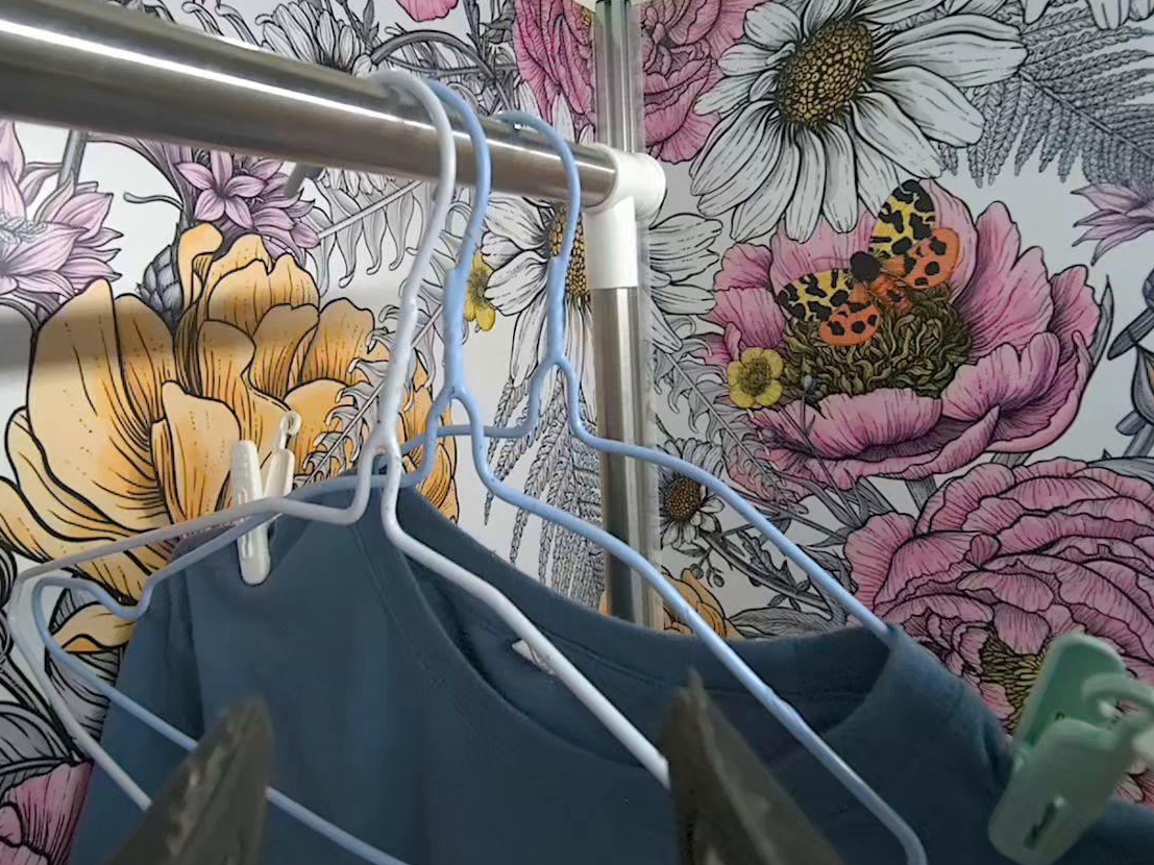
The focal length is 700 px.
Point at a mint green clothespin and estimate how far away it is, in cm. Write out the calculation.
Pixel: (1064, 749)
Opposite edges: (997, 850), (1122, 660)
Size in pixels = sqrt((1122 - 997)**2 + (850 - 660)**2) = 227 px
True size ~ 5.2 cm
Depth = focal length * true size / size in pixels = 700 * 5.2 / 227 = 16.0 cm
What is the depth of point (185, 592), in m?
0.349
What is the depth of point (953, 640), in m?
0.646
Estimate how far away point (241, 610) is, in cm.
32.5
